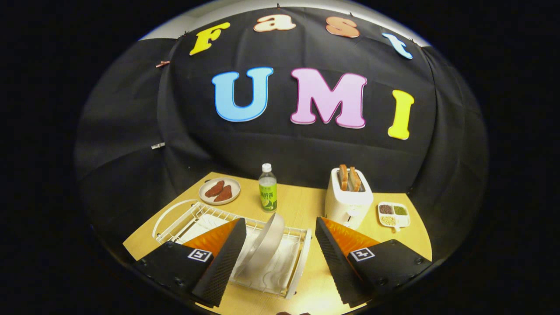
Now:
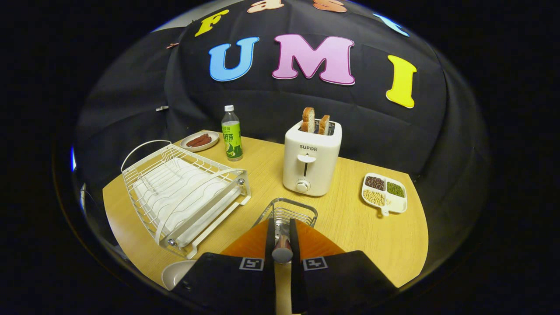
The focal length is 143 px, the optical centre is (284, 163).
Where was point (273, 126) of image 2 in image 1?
[289, 169]
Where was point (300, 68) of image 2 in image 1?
[318, 112]
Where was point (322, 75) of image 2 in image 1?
[338, 119]
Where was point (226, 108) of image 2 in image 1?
[265, 168]
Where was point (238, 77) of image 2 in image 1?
[252, 118]
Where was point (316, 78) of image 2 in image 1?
[332, 123]
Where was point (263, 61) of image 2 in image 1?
[278, 99]
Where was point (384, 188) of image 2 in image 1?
[392, 211]
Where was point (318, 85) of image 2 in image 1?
[333, 129]
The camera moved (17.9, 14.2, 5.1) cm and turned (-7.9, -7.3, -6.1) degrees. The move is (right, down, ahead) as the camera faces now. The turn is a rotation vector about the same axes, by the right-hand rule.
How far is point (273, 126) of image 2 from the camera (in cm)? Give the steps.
Same point in image 1: (289, 169)
Lens distortion: too large to triangulate
Estimated depth: about 66.3 cm
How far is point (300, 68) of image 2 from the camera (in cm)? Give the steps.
Same point in image 1: (318, 112)
Lens distortion: too large to triangulate
Estimated depth: about 46.3 cm
